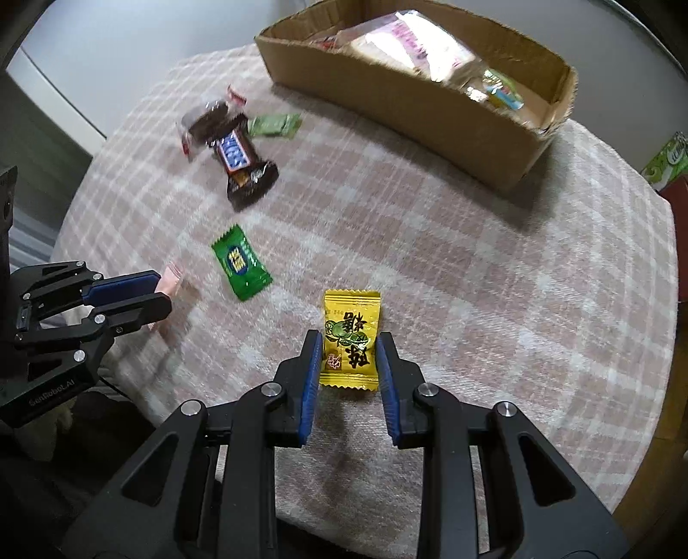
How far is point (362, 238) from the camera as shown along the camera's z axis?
0.16 metres

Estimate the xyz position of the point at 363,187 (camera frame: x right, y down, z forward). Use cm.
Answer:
(1.2, -5.5, 16.7)

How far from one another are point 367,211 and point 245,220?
0.08 m

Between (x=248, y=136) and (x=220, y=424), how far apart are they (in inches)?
8.45

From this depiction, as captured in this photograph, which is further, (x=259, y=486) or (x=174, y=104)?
(x=174, y=104)

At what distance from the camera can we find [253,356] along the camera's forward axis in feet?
0.47

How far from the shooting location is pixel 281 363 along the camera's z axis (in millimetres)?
94

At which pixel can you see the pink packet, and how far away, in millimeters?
(171,282), 141 millimeters

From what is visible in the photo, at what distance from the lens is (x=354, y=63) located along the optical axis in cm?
13.0

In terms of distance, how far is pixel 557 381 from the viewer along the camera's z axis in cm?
11.2

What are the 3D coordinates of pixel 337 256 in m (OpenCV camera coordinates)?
(-0.005, -0.009, 0.155)

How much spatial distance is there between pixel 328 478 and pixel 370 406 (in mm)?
52

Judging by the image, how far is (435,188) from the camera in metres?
0.16

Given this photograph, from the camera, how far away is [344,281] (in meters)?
0.15

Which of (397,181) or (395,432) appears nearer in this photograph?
(395,432)

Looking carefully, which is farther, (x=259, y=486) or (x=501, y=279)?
(x=501, y=279)

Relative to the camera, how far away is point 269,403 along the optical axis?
7.0cm

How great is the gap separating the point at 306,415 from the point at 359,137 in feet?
0.60

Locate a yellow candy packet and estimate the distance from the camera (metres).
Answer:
(351, 336), 0.118 metres
